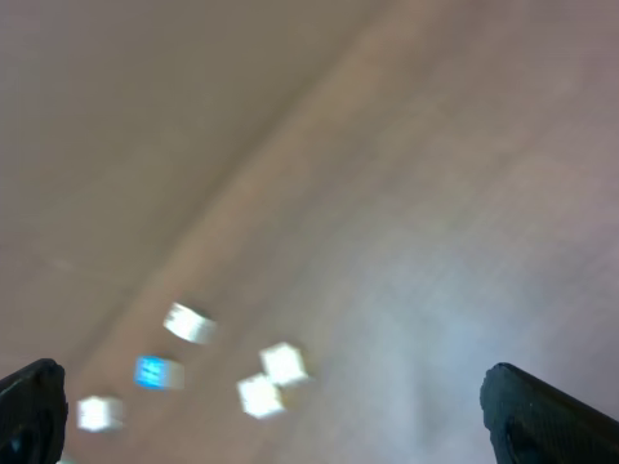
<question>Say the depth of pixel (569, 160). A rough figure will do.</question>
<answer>39 centimeters</answer>
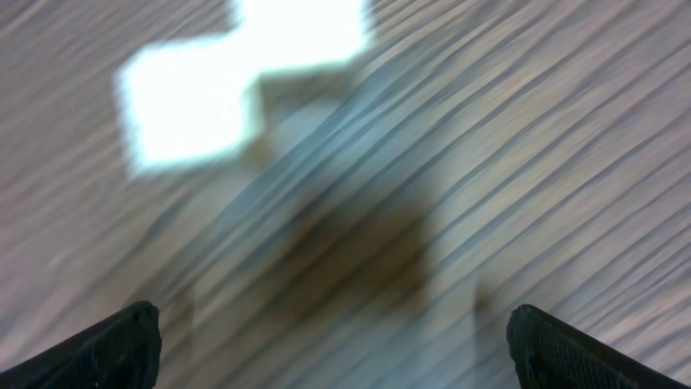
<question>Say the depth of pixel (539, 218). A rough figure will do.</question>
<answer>12 centimeters</answer>
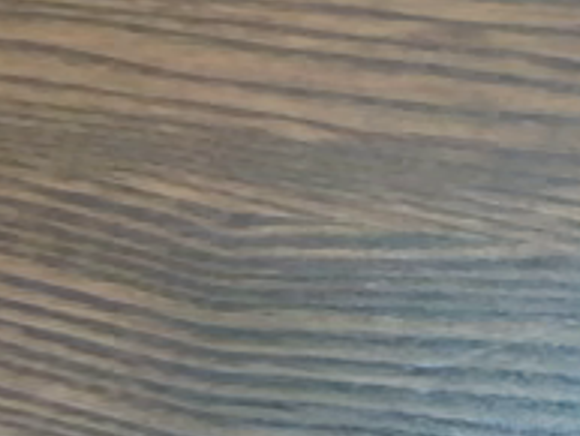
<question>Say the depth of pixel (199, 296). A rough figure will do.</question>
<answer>18 centimeters</answer>
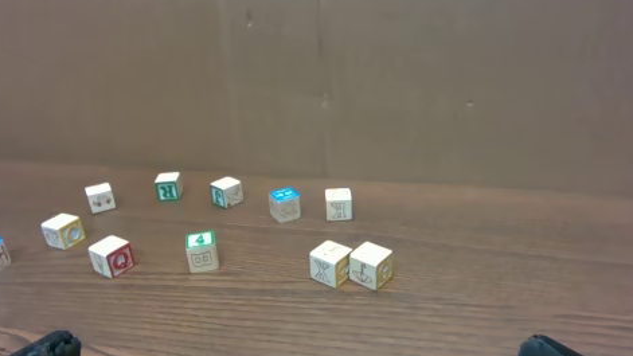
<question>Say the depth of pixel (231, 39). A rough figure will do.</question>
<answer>61 centimeters</answer>
